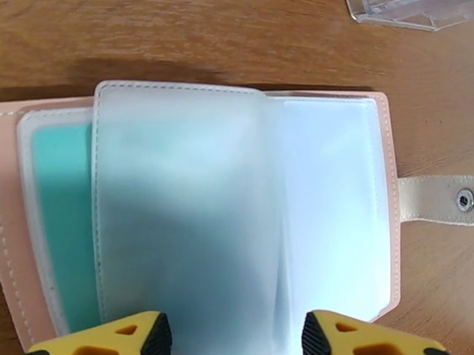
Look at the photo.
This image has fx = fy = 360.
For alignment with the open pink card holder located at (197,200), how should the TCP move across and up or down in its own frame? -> 1.5cm to the left / 2.7cm up
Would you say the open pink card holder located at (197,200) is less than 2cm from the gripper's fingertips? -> nope
